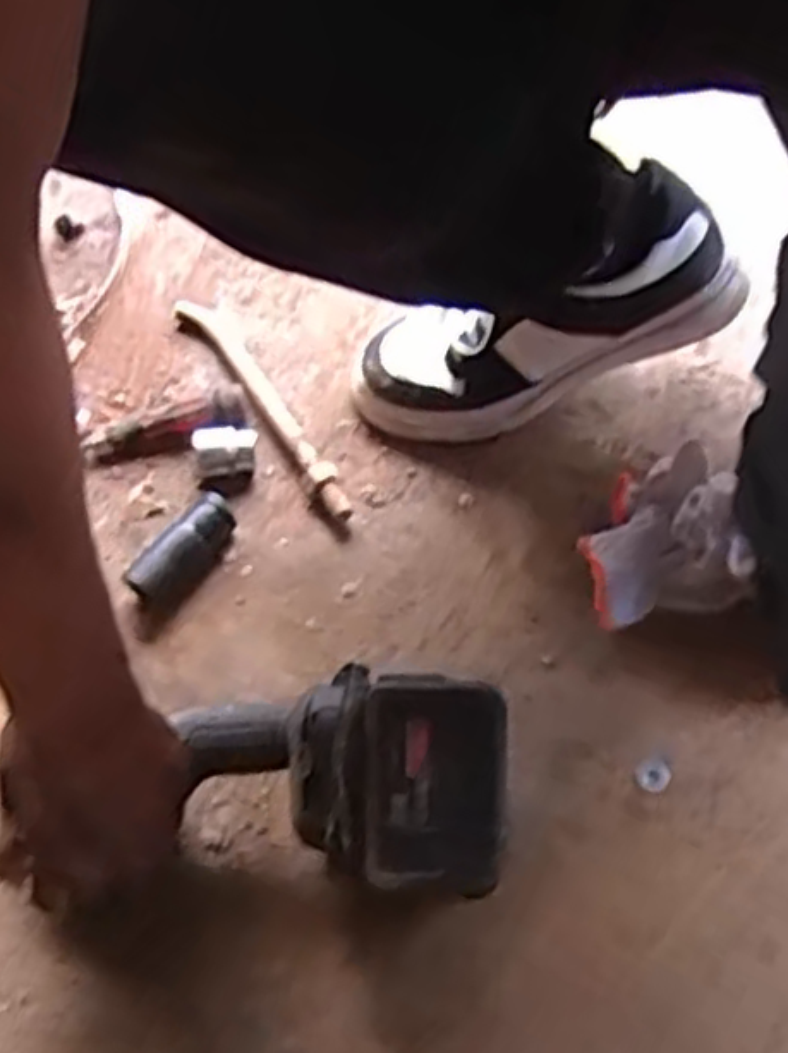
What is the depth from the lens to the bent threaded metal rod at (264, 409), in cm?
77.2
